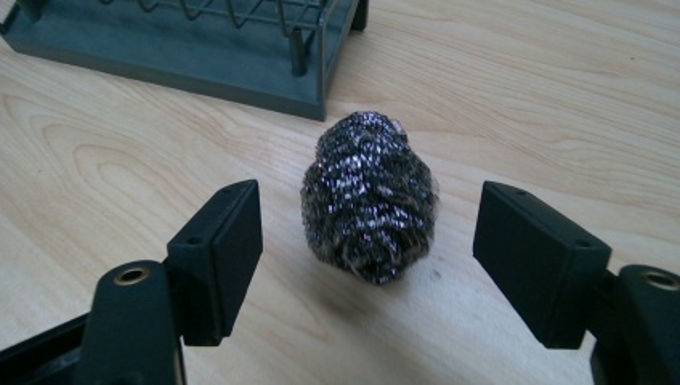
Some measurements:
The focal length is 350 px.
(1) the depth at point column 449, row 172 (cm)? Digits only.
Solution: 18.2
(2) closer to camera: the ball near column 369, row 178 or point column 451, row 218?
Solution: ball near column 369, row 178
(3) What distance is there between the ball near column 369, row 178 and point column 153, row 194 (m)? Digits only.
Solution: 0.118
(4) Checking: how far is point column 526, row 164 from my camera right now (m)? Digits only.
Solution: 0.184
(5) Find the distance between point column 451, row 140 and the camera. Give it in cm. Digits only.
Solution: 19.3
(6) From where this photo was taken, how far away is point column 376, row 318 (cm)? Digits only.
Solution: 14.4
